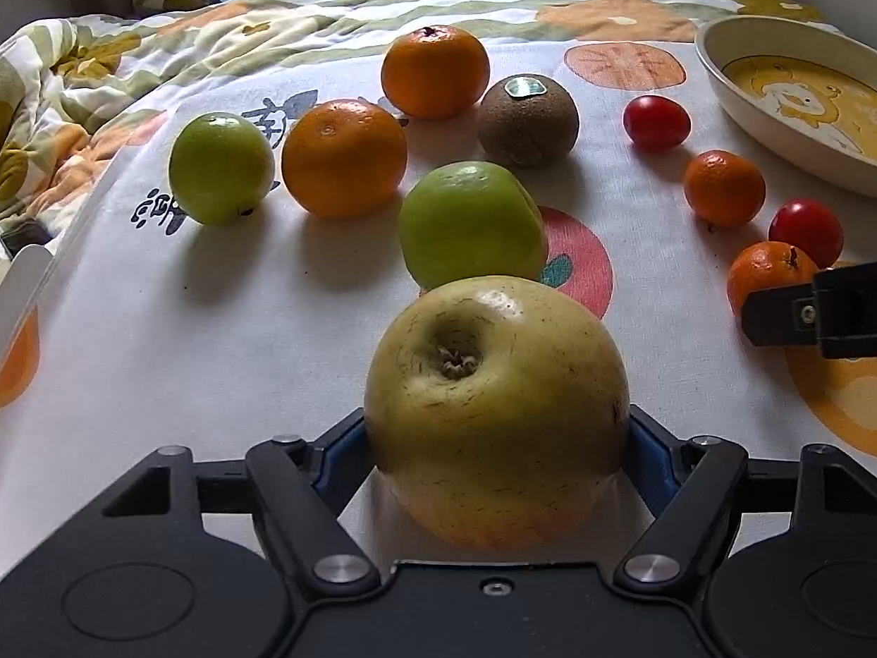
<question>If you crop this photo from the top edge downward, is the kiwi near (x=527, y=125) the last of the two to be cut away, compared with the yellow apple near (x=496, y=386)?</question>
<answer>no</answer>
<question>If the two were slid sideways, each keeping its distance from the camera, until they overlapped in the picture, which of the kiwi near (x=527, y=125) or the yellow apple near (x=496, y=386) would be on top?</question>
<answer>the yellow apple</answer>
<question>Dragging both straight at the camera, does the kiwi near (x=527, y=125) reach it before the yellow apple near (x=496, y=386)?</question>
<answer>no</answer>
